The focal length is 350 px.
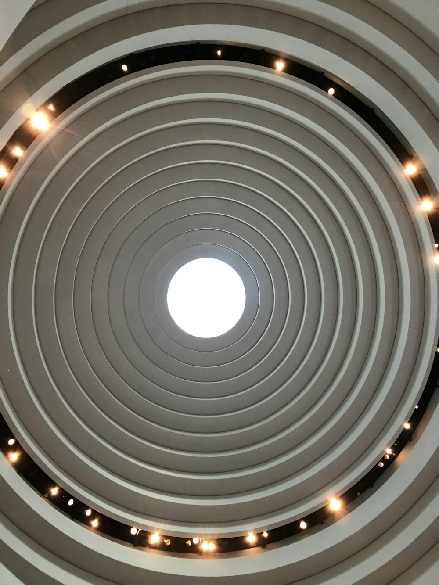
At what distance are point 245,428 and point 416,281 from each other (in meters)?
8.95

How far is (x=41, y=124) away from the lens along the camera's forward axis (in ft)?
35.7

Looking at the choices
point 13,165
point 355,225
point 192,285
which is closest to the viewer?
point 13,165

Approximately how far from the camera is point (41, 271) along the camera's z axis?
12898 millimetres

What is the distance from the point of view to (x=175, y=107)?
1246 centimetres

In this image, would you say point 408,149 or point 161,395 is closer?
point 408,149

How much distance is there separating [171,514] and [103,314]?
8.11 metres

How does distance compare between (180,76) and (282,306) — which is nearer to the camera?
(180,76)

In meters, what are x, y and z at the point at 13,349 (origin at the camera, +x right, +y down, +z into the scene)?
(-7.16, 1.99, 12.15)

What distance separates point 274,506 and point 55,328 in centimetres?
1071

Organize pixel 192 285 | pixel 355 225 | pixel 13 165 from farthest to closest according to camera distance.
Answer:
pixel 192 285 > pixel 355 225 > pixel 13 165

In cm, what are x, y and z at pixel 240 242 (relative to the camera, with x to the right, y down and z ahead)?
(90, -218, 1508)

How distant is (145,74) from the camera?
11164 mm

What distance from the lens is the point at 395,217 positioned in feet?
40.8

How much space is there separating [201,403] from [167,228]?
25.1 ft

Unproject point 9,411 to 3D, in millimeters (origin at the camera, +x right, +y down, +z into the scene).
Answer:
(-7132, 4048, 11867)

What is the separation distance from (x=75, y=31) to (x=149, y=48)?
2.23 m

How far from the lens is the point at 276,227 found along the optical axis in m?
14.8

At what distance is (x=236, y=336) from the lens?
51.0 feet

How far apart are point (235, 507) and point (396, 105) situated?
15051mm

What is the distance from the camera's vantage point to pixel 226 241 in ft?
49.4

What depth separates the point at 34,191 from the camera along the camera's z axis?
1180 cm

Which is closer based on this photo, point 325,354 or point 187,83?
point 187,83
